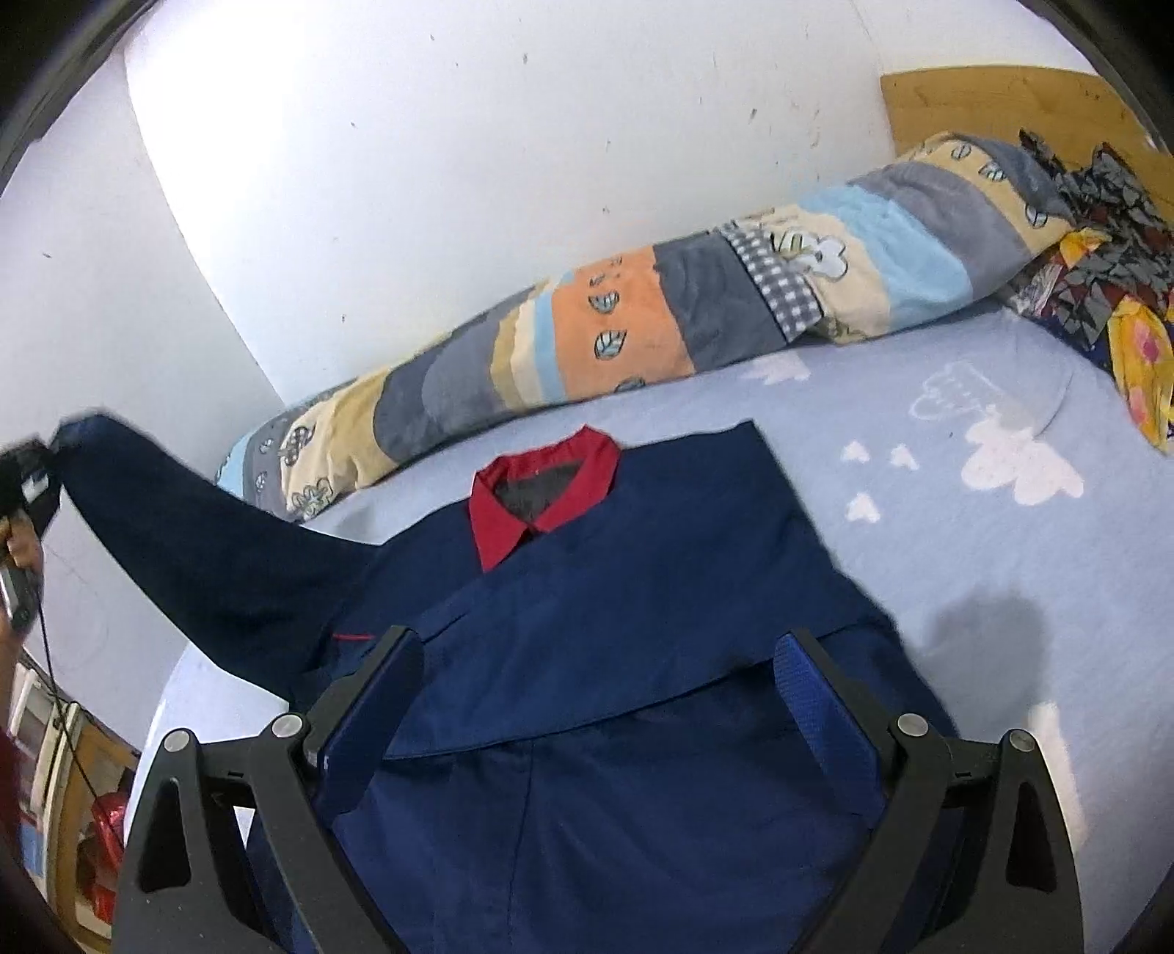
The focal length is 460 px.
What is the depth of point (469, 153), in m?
0.773
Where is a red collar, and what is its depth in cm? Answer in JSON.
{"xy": [499, 531], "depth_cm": 43.8}
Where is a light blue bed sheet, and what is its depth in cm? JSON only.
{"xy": [972, 472], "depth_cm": 27.2}
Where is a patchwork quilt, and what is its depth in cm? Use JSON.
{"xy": [882, 253], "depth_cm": 42.5}
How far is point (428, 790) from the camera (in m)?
0.257
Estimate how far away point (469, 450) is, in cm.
63.8
